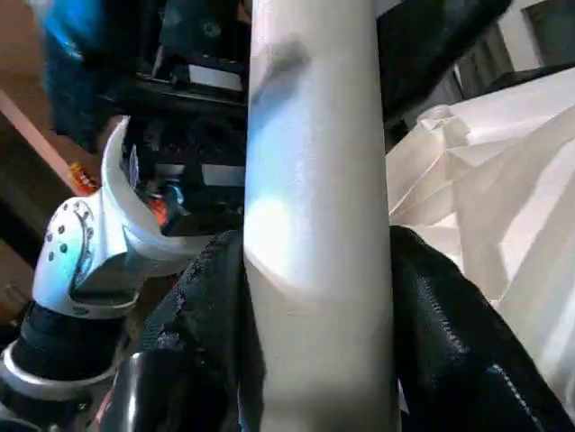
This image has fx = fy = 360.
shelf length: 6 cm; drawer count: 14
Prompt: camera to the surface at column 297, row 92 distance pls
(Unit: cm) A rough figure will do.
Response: The surface at column 297, row 92 sits about 10 cm away.

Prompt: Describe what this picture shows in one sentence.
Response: A pale, smooth cylinder stands upright in front of dark gripper parts, with a white and black robot arm on the left and creased white material on the right.

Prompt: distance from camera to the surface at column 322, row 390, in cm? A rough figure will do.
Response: It's 8 cm away.

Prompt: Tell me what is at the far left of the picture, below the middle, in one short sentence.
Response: It is part of a white and black robot arm.

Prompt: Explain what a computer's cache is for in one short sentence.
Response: A cache keeps frequently used data close at hand so it can be accessed faster.

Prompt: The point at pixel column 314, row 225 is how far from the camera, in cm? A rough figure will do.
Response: Maybe 8 cm.

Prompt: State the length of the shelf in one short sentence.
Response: The shelf is 6 cm long.

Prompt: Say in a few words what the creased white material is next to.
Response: A black gripper finger

